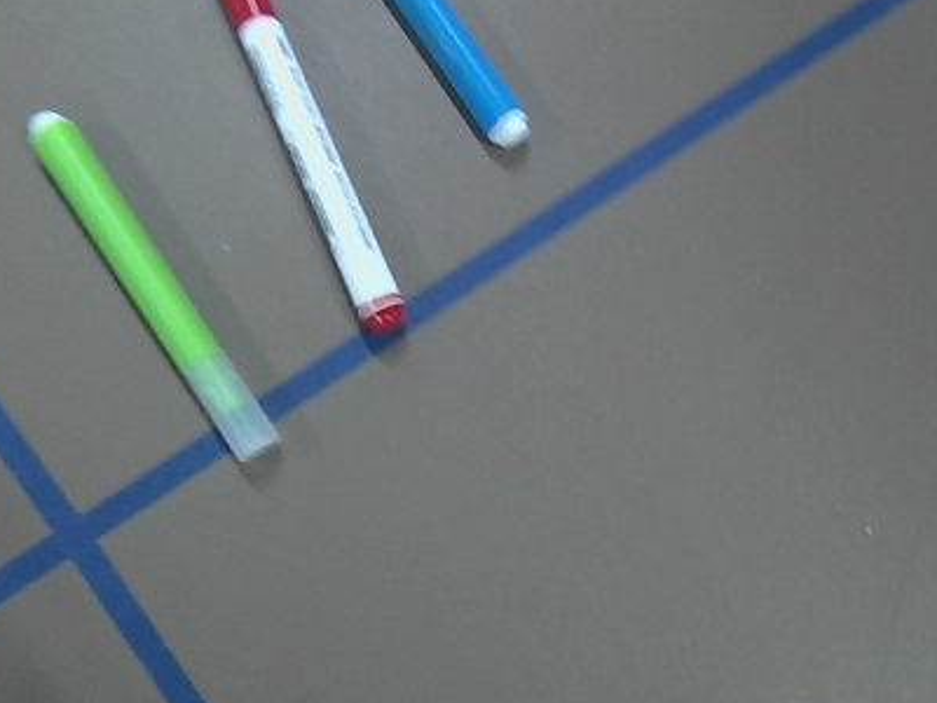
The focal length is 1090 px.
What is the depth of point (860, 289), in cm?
39.6
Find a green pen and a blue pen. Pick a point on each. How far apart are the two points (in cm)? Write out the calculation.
Green pen: at (59, 141), depth: about 36.2 cm
Blue pen: at (490, 101), depth: about 37.9 cm
Difference across the image: about 14.5 cm
Depth difference = 37.9 - 36.2 = 1.7 cm
Straight-line distance = sqrt(difference across the image^2 + depth difference^2) = sqrt(14.5^2 + 1.7^2) = 14.6 cm
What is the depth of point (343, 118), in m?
0.386
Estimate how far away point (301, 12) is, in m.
0.390
